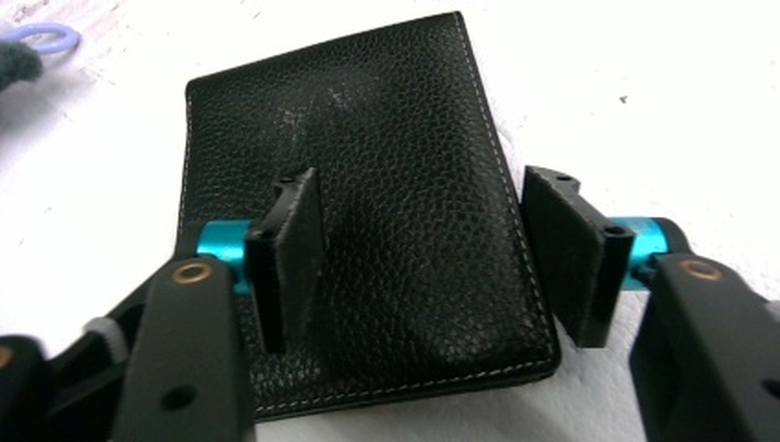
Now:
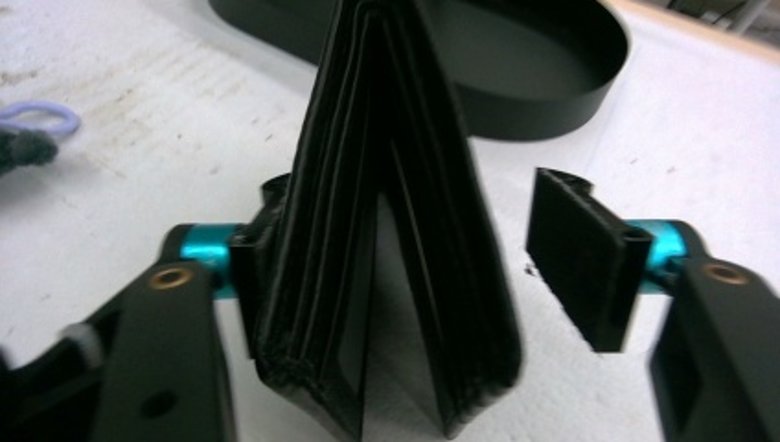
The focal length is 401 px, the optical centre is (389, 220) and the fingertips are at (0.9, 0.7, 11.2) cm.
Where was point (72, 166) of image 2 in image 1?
[73, 82]
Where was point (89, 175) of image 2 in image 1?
[87, 89]
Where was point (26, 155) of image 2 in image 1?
[5, 68]
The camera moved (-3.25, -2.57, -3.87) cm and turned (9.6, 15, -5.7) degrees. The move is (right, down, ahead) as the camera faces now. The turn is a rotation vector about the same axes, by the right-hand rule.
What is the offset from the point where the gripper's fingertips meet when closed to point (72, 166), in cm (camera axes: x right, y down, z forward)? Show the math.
Same point in image 1: (73, 82)
Lens distortion: small
Corrected for the turn = (73, 82) rotated by (-9.6, -15, 5.7) degrees = (-100, 83)
Parallax in x = -100 - 72 = -172 px
Pixels from centre = -100 - 389 = -489 px
Depth = (focal length * move right - pixels from centre * move ahead) / parallax = (401 * (-3.25) - (-489) * (-3.87)) / (-172) = (-1303.25 - 1892.43) / (-172) = -3195.68 / (-172) = 18.6 cm
Right of the camera ~ -14.9 cm
Down from the camera ~ -2.5 cm
Offset = (right, down, depth) - fingertips = (-14.9, -2.5, 18.6) - (0.9, 0.7, 11.2) = (-15.8, -3.2, 7.4) cm
Between the fingers? no
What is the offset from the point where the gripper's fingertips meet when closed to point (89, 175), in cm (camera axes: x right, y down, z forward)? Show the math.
Same point in image 1: (87, 89)
Lens distortion: small
Corrected for the turn = (87, 89) rotated by (-9.6, -15, 5.7) degrees = (-81, 94)
Parallax in x = -81 - 89 = -170 px
Pixels from centre = -81 - 389 = -470 px
Depth = (focal length * move right - pixels from centre * move ahead) / parallax = (401 * (-3.25) - (-470) * (-3.87)) / (-170) = (-1303.25 - 1818.9) / (-170) = -3122.15 / (-170) = 18.4 cm
Right of the camera = (x - centre x) * depth / focal length = (89 - 389) * 18.4 / 401 = -13.8 cm
Down from the camera = (y - centre y) * depth / focal length = (175 - 220) * 18.4 / 401 = -2.1 cm
Offset = (right, down, depth) - fingertips = (-13.8, -2.1, 18.4) - (0.9, 0.7, 11.2) = (-14.7, -2.8, 7.2) cm
Between the fingers? no
